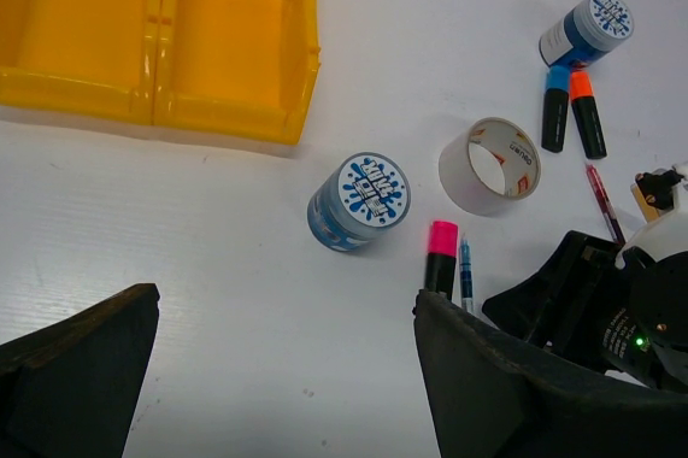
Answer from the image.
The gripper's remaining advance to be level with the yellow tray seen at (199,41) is 328 mm.
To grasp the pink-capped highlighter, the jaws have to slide right.
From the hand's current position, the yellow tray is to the left.
